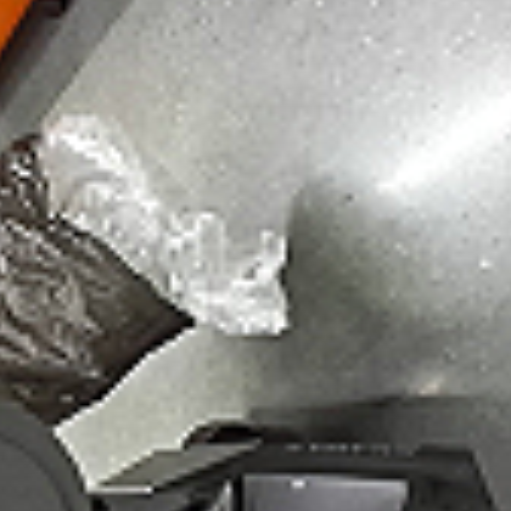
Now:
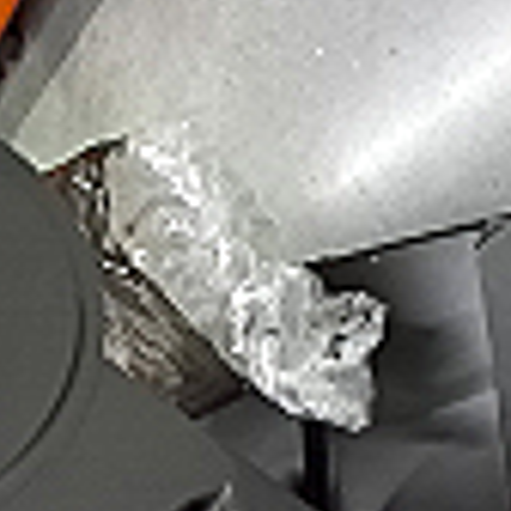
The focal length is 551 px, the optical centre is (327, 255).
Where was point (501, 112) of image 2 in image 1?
[452, 288]
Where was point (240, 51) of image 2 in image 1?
[194, 168]
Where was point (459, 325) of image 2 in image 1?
out of view
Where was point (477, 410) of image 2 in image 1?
out of view
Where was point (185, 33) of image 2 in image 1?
[142, 138]
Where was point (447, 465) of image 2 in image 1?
out of view
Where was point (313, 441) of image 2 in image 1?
out of view
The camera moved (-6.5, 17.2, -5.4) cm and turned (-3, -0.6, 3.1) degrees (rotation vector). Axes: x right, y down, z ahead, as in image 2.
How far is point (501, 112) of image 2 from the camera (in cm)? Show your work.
Same point in image 1: (452, 288)
Lens distortion: small
Without the rotation = (452, 288) rotated by (3, 0.6, -3.1) degrees = (459, 252)
Parallax in y = 252 - 112 = 140 px
Pixels from centre = 252 - 255 = -3 px
Depth = (focal length * move down - pixels from centre * move ahead) / parallax = (551 * 17.2 - (-3) * (-5.4)) / 140 = (9477.2 - 16.2) / 140 = 9461 / 140 = 67.6 cm
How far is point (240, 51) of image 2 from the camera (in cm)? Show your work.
Same point in image 1: (194, 168)
Lens distortion: small
Without the rotation = (194, 168) rotated by (3, 0.6, -3.1) degrees = (194, 146)
Parallax in y = 146 - 51 = 95 px
Pixels from centre = 146 - 255 = -109 px
Depth = (focal length * move down - pixels from centre * move ahead) / parallax = (551 * 17.2 - (-109) * (-5.4)) / 95 = (9477.2 - 588.6) / 95 = 8888.6 / 95 = 93.6 cm
